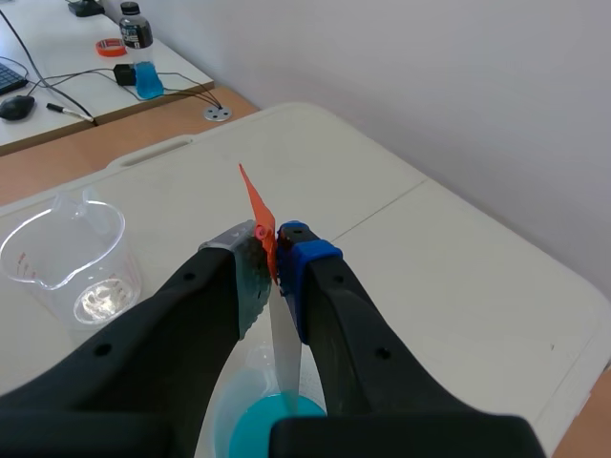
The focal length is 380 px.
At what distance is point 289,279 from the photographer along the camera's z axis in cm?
11.2

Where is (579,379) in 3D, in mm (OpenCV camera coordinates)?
(246, 139, 337)

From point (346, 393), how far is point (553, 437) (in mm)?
335

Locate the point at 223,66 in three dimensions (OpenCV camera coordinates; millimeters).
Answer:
(-241, -445, 1025)

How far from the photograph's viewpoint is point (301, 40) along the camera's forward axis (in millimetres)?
768

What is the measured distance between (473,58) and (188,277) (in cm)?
57.5

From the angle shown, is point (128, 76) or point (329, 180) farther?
point (128, 76)

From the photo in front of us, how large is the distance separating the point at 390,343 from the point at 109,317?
0.330 m

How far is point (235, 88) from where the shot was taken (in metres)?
1.037

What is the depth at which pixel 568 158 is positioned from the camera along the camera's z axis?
501 mm

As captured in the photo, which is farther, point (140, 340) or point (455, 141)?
point (455, 141)

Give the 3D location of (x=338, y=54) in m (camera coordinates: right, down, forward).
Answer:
(0.052, -0.331, 0.713)

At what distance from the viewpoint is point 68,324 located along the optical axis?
12.69 inches

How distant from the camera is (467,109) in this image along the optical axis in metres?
0.575

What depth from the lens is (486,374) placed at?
1.097 ft

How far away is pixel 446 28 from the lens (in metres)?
0.542

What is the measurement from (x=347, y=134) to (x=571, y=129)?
0.299m

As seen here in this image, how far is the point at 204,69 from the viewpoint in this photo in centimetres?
111.2

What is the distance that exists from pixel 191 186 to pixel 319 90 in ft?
1.442

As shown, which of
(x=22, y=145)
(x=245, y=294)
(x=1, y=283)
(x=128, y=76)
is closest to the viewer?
(x=245, y=294)

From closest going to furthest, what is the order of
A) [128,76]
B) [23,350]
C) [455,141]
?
[23,350] → [455,141] → [128,76]

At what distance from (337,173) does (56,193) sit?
34.5 cm

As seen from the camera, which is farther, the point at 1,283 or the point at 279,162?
the point at 279,162
